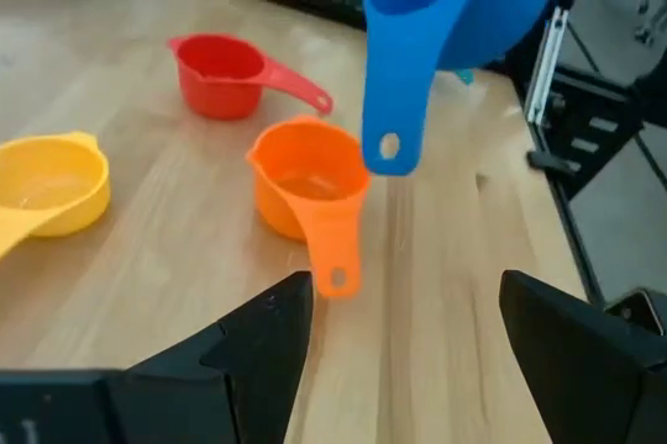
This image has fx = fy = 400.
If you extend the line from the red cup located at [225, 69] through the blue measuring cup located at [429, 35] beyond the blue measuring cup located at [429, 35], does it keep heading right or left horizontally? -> right
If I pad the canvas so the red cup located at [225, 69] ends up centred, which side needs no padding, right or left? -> right
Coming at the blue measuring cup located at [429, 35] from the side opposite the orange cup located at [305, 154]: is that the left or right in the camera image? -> right
